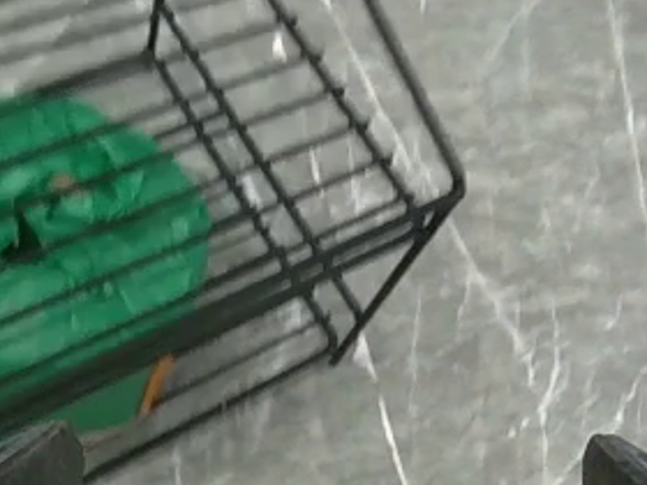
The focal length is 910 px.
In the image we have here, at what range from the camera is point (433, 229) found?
0.346 m

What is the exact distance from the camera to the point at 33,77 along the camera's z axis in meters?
0.495

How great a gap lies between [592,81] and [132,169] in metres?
0.393

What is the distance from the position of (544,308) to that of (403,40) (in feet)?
0.634

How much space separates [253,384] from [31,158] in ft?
0.577

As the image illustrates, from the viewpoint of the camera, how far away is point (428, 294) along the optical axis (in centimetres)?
50.0

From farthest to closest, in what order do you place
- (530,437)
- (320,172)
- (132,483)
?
(320,172)
(530,437)
(132,483)

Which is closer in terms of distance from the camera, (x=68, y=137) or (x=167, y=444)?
(x=68, y=137)

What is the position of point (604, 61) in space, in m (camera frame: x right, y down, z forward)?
(0.193, -0.123, 0.629)

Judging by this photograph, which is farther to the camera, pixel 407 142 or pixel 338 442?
pixel 407 142

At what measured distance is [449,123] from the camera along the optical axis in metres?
0.562

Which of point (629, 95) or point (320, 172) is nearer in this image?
point (320, 172)

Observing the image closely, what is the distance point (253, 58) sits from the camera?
0.543 metres

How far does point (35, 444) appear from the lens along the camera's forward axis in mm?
133

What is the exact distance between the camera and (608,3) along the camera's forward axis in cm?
65.8

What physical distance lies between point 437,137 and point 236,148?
0.204 meters

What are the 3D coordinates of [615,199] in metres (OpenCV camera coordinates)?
(0.186, -0.027, 0.573)

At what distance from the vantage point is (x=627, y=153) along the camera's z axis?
59.5 cm

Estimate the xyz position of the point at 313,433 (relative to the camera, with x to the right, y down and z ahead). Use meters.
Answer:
(-0.005, 0.095, 0.443)

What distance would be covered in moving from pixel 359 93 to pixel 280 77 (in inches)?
1.89

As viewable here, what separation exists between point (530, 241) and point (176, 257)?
0.898 feet

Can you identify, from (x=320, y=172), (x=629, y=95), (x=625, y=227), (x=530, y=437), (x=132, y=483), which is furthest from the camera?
(x=629, y=95)

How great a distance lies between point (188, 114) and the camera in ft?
1.620
